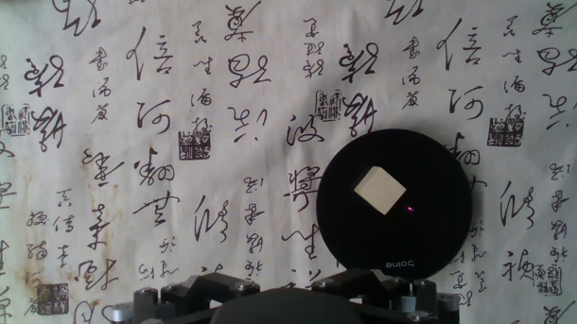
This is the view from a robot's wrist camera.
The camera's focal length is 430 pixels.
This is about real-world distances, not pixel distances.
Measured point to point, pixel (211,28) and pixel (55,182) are 213 millimeters apart.
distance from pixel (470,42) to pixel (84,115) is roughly 384 millimeters
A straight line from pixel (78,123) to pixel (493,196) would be 414 millimeters long.
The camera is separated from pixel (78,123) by 419 millimeters.
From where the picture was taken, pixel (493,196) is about 425 millimeters away.
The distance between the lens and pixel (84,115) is 419 millimeters.
